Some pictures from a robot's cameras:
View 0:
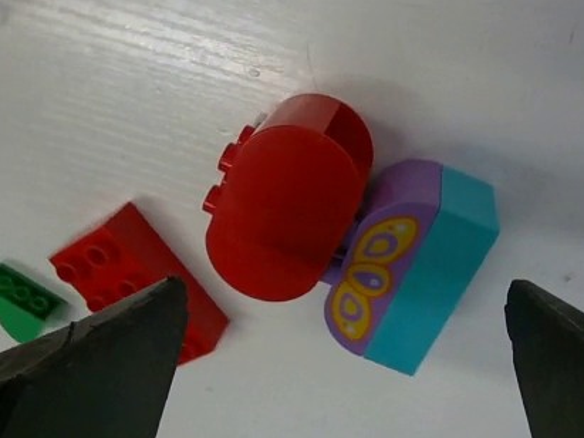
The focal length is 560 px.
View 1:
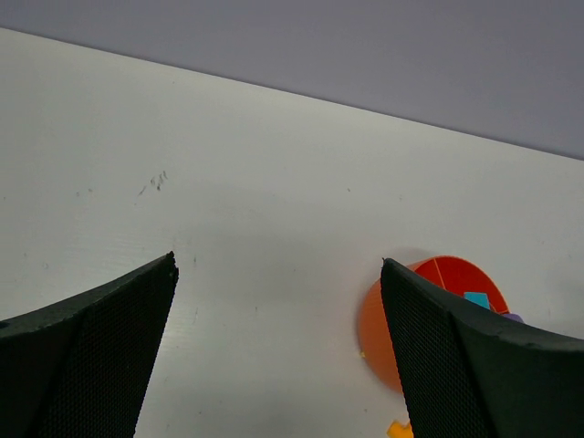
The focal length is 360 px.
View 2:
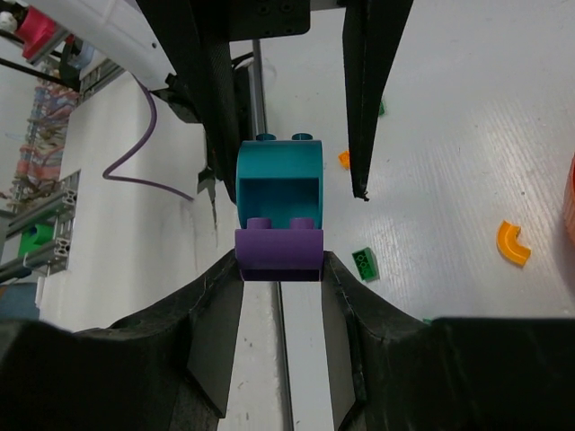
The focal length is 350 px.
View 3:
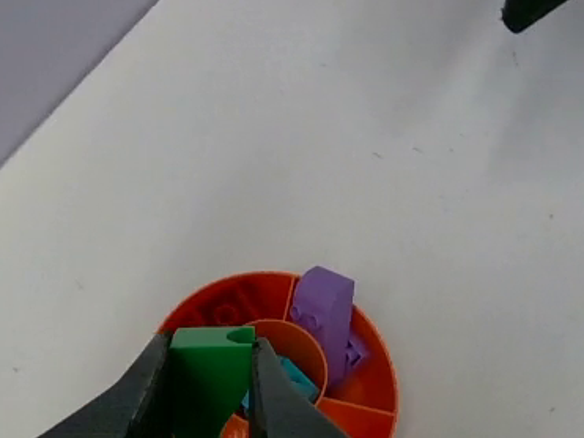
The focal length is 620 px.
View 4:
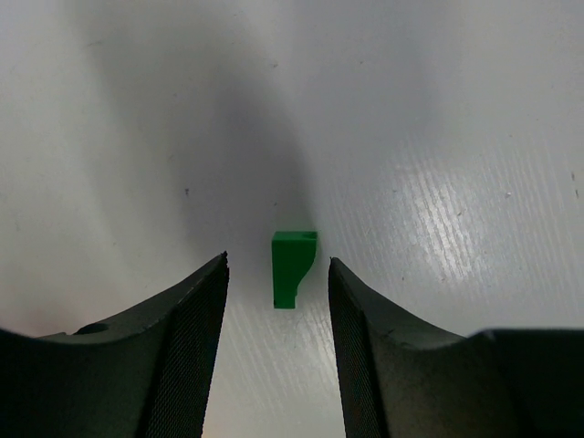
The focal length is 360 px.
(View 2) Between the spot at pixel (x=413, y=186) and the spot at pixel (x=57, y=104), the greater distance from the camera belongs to the spot at pixel (x=57, y=104).
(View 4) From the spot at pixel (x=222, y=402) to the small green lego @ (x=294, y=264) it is 0.09 m.
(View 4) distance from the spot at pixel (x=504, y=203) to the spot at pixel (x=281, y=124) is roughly 0.10 m
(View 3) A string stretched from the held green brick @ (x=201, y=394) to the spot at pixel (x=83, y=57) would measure 0.54 m.
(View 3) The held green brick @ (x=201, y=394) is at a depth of 0.13 m.
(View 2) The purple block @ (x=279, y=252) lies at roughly 0.12 m from the camera.
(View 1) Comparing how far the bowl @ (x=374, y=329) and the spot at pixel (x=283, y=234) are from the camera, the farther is the spot at pixel (x=283, y=234).
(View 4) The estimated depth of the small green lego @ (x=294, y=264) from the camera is 0.15 m.
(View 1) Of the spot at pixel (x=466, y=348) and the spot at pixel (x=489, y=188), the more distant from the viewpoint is the spot at pixel (x=489, y=188).
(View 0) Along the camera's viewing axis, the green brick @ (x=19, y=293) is 0.25 m out.
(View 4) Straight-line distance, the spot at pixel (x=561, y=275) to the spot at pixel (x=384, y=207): 0.09 m.
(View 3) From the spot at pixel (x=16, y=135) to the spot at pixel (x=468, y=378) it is 0.44 m.
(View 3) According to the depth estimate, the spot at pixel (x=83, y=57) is 0.60 m from the camera.
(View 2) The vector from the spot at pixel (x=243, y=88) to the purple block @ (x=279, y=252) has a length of 0.51 m.
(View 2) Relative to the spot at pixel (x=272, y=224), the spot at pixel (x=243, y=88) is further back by 0.44 m.
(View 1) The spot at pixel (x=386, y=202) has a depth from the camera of 0.50 m.
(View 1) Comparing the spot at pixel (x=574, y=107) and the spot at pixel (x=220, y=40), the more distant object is the spot at pixel (x=574, y=107).
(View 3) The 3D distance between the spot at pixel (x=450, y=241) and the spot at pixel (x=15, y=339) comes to 0.36 m.
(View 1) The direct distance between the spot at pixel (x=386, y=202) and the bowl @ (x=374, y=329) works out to 0.20 m.
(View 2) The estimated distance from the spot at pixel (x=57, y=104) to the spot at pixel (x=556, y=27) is 2.38 m.
